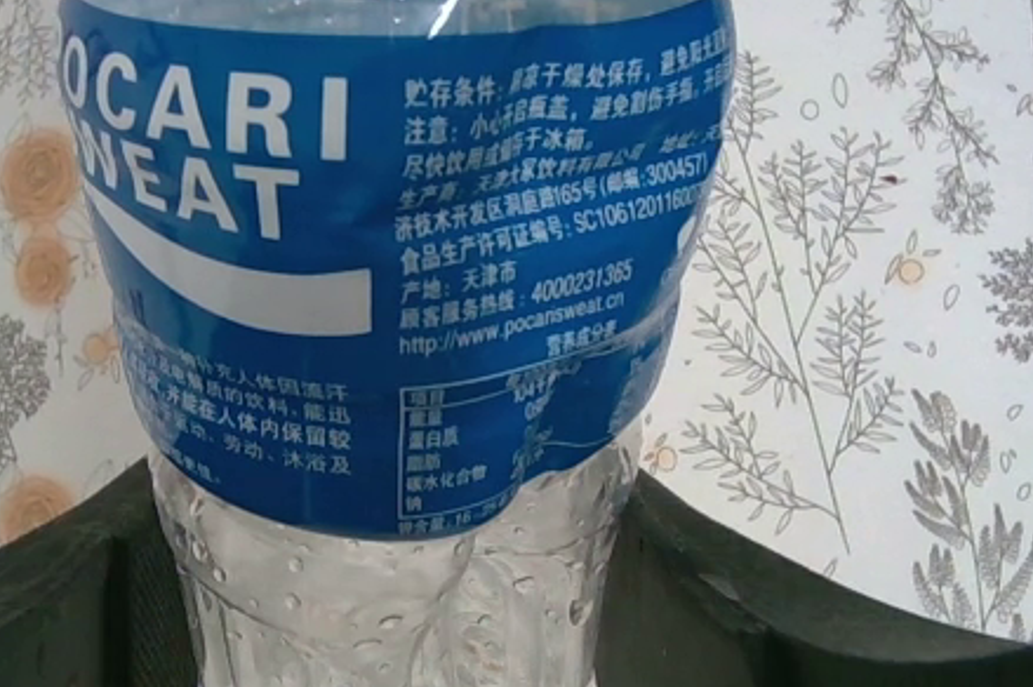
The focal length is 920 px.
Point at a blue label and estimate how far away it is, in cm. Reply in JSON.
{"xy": [391, 255], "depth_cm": 6.9}
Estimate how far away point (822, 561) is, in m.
0.299
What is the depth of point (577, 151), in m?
0.070
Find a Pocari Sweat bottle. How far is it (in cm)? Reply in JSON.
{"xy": [398, 41], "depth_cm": 6.2}
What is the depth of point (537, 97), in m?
0.066
